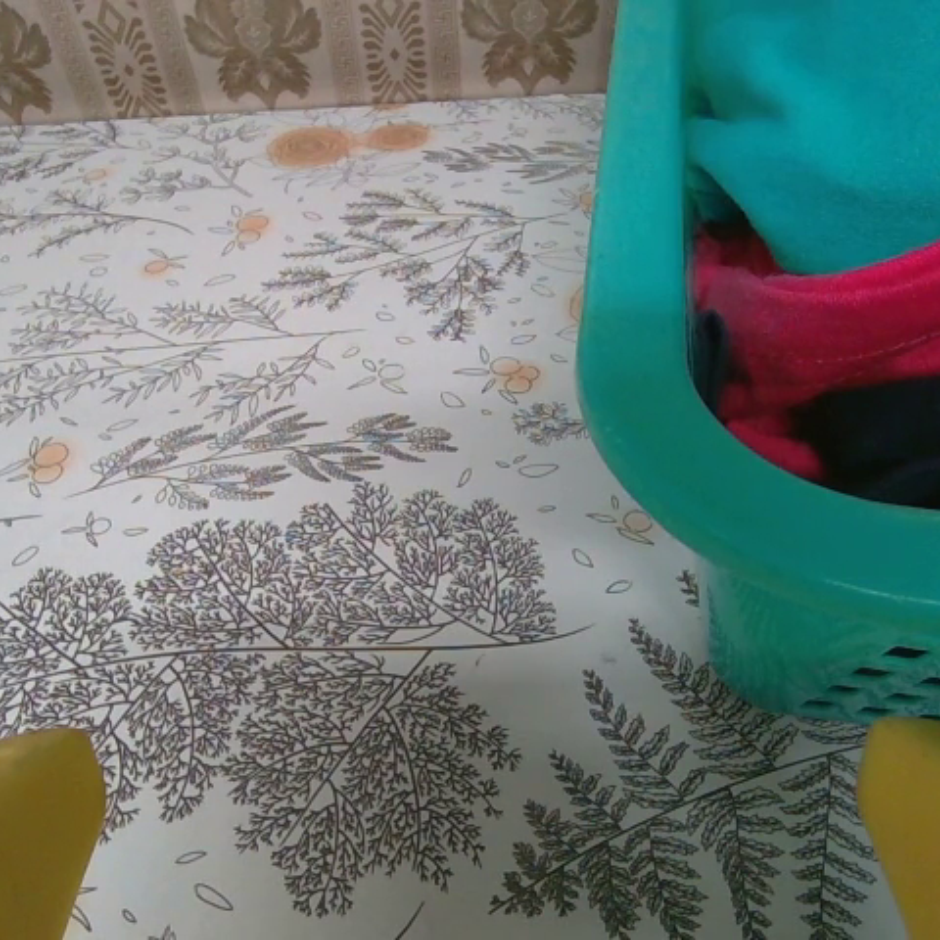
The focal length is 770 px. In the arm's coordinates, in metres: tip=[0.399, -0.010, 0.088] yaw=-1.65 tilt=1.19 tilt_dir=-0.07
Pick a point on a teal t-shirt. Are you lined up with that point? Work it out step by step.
Teal t-shirt: at (858, 100)
Spot straight below the gripper: (496, 910)
Error right in the image ~ 0.075 m
Error up in the image ~ 0.107 m
Image right, in the arm's axes = (cos(yaw), sin(yaw)) = (cos(-1.65), sin(-1.65)) = (-0.079, -0.997)
Image up, in the arm's axes = (-sin(yaw), cos(yaw)) = (0.997, -0.079)
Move = error right * image right + error up * image up = 0.075 * (-0.079, -0.997) + 0.107 * (0.997, -0.079) = (0.101, -0.083) m
New position = tip + move = (0.399, -0.010) + (0.101, -0.083) = (0.500, -0.093) m
Distance to move = sqrt(0.101**2 + (-0.083)**2) = 0.131 m
Lined up (within 0.02 m)? 0.131 >= 0.02, so no
